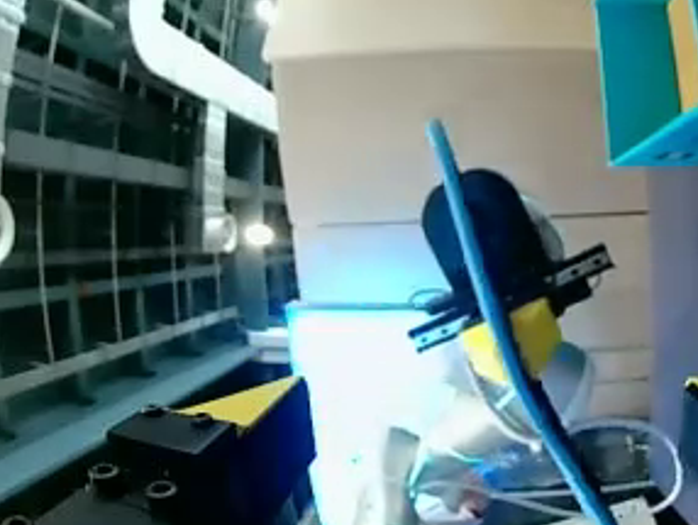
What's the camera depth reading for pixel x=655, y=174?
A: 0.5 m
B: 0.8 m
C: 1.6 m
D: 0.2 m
B
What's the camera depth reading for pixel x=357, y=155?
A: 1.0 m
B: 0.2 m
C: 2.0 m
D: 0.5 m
C
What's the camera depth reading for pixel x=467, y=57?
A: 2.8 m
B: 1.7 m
B
